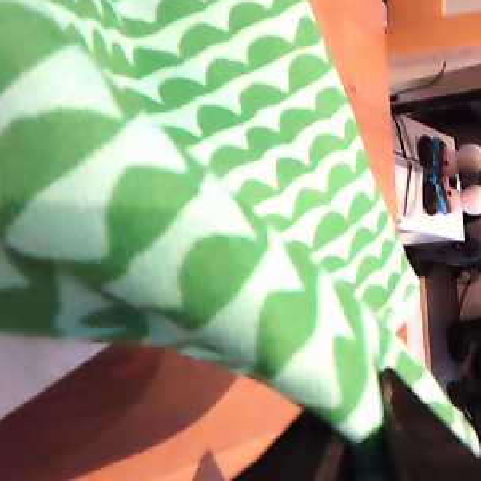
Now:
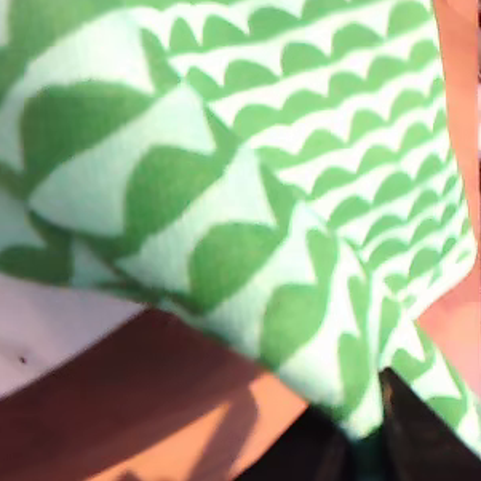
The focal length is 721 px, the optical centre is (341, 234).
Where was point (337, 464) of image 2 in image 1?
on the gripper
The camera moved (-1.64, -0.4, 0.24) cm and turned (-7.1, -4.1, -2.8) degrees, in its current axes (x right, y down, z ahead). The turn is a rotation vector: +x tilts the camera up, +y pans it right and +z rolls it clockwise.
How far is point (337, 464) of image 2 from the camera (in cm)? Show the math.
In image 1: it moves with the camera, so can't triangulate
Estimated depth: about 10.0 cm
